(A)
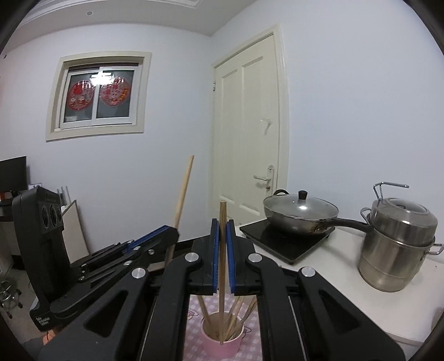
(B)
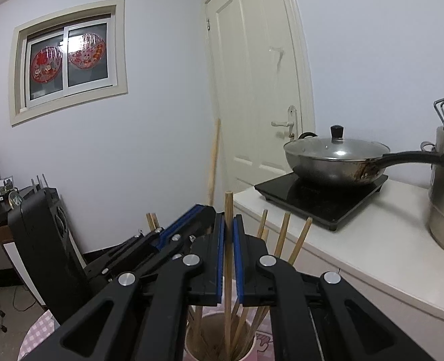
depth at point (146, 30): 1.23 metres
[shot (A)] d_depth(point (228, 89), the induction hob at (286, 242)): 0.84 metres
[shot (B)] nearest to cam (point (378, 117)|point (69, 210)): point (378, 117)
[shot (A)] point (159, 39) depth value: 1.26 metres
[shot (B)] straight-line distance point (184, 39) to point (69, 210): 1.65 metres
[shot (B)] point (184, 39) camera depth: 1.37 metres
